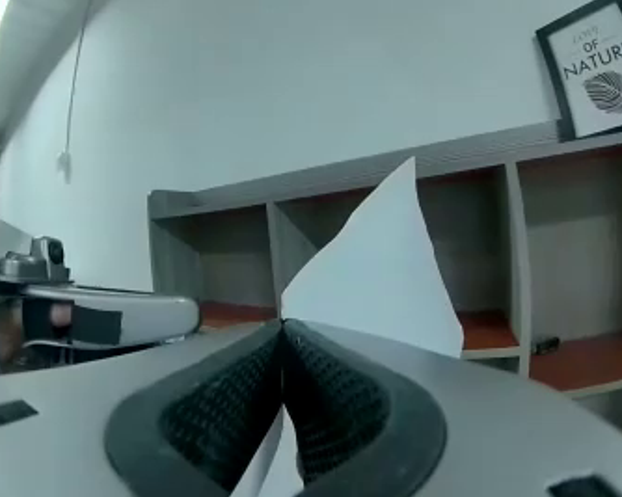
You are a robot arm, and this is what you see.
- what depth is the spot at pixel 248,252 at
1: 32.2 centimeters
2: 58.5 centimeters
- 2
- Guess how far the spot at pixel 488,21 is from the lens.
1: 9.4 centimeters
2: 32.6 centimeters
3: 14.3 centimeters
4: 21.6 centimeters
- 2
- Give the depth of the spot at pixel 311,79 relative to the camera.
1: 47.3 centimeters
2: 80.5 centimeters
- 1
